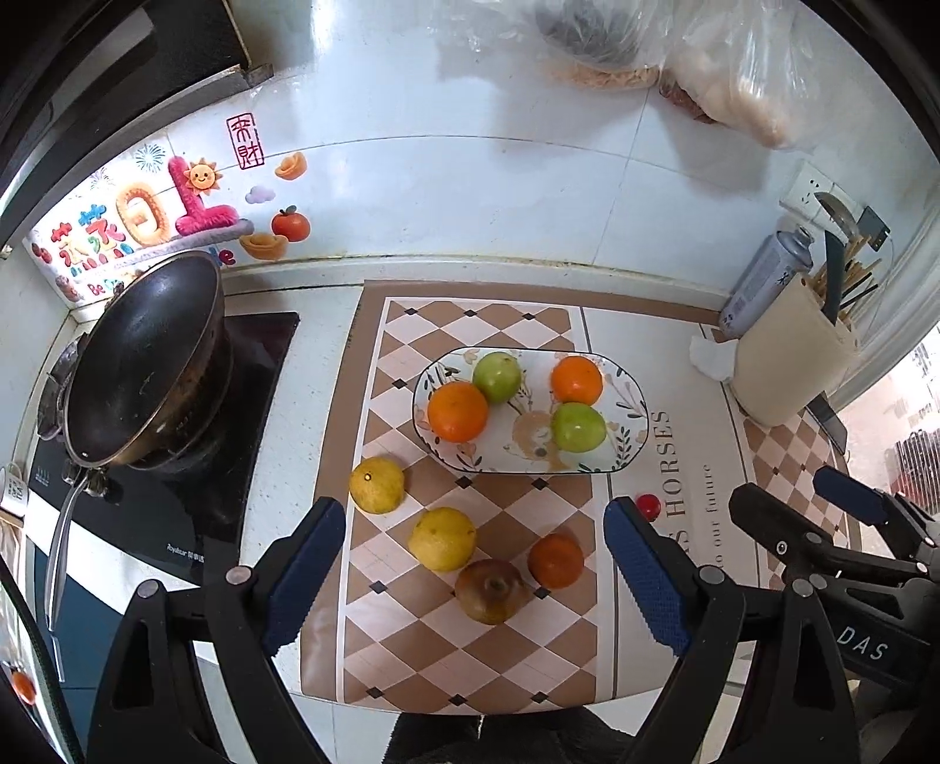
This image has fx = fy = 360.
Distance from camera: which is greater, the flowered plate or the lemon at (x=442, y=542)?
That would be the flowered plate.
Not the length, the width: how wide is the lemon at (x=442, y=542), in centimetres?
Maybe 5.6 centimetres.
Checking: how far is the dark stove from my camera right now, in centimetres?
It's roughly 32.6 centimetres from the lens.
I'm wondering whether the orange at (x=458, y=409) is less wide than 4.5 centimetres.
no
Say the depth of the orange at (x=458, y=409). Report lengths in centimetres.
The camera is 35.9 centimetres from the orange at (x=458, y=409).
